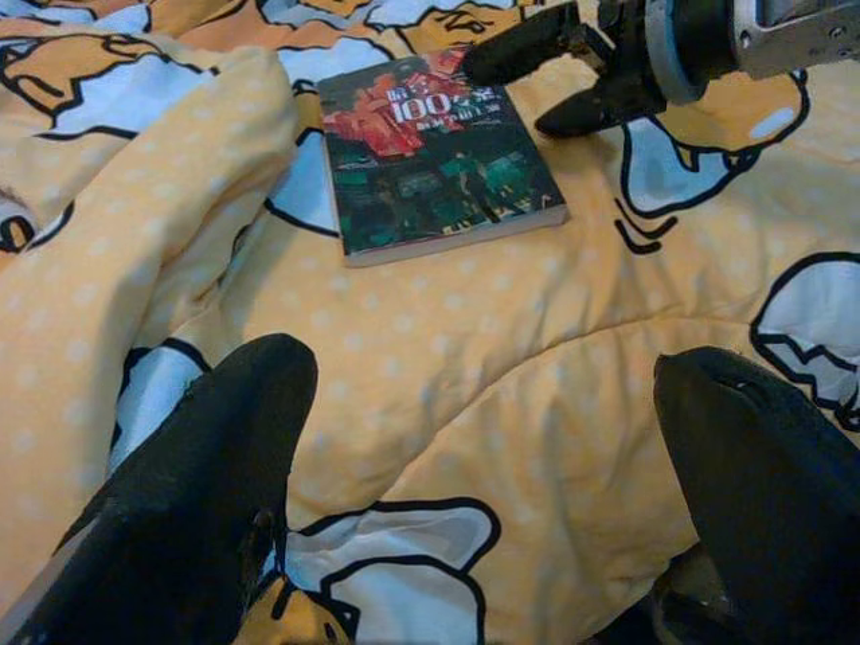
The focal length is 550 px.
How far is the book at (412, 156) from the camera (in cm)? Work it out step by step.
True size ≈ 14.3 cm
Edge pixels: (330, 176), (526, 130)
Apparent size = √((526 - 330)² + (176 - 130)²) = 201 px
Distance from the camera = focal length × true size / apparent size = 550 × 14.3 / 201 = 39.1 cm
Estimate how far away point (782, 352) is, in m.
0.33
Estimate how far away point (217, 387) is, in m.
0.08
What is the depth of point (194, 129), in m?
0.33
